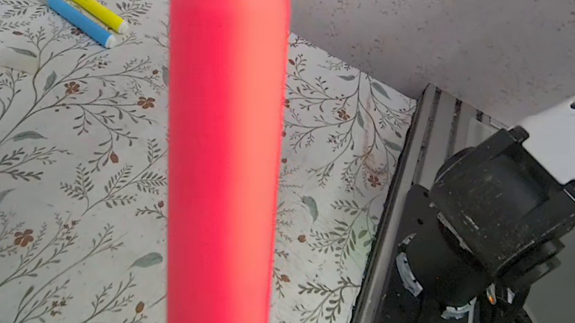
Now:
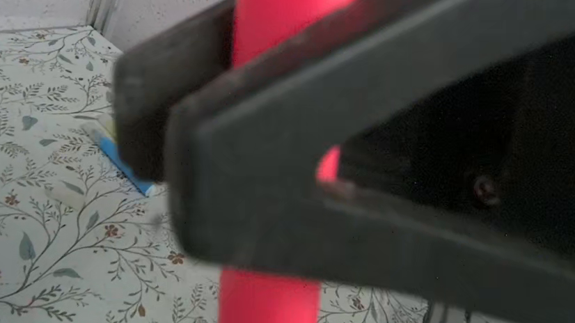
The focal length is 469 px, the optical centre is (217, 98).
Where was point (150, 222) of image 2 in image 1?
[114, 73]
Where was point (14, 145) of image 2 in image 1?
out of view
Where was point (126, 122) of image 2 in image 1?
moved
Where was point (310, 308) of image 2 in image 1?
moved
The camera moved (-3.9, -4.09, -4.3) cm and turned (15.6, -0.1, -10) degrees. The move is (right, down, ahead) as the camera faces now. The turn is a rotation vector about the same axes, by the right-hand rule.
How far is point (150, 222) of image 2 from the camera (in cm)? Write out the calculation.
Match in image 1: (114, 73)
Lens distortion: small, but non-square pixels can throw off triangulation
Estimated depth ≈ 54.2 cm
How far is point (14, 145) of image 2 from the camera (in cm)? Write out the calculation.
Match in image 1: out of view, so can't triangulate
Estimated depth ≈ 55.0 cm
